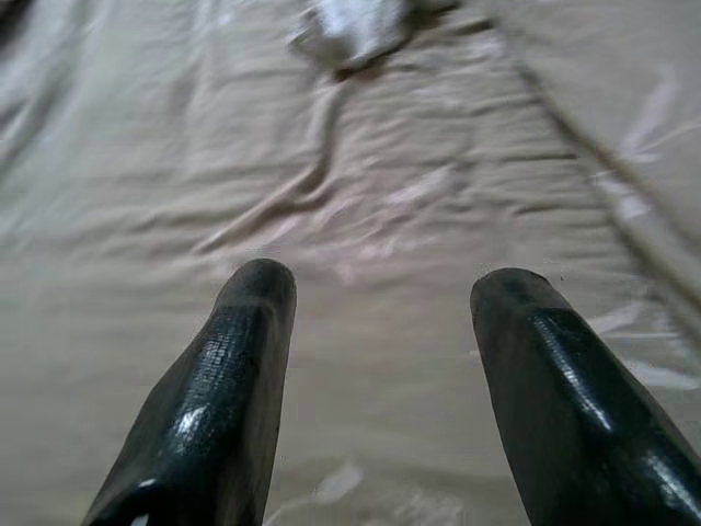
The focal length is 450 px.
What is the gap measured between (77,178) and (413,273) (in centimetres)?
35.2

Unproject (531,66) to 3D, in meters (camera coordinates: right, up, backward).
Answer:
(0.177, 0.196, -0.434)

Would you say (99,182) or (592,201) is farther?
(99,182)

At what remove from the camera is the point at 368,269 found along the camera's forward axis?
0.371m

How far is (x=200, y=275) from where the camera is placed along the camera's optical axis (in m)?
0.379

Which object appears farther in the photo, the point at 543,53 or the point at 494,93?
the point at 494,93

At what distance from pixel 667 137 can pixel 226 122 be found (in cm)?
39.9

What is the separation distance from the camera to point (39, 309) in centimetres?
36.9

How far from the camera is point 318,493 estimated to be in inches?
11.10

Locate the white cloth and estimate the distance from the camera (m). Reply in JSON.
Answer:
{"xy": [357, 27], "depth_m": 0.505}

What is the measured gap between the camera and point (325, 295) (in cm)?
36.0

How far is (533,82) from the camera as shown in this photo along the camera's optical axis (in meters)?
0.449

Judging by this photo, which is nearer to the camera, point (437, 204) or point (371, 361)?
point (371, 361)

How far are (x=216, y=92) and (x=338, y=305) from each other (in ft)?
1.001

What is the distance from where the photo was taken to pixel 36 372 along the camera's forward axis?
1.118 feet

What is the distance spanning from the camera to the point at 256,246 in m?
0.390

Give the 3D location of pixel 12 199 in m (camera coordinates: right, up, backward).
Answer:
(-0.337, 0.063, -0.432)

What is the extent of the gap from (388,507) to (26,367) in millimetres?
296
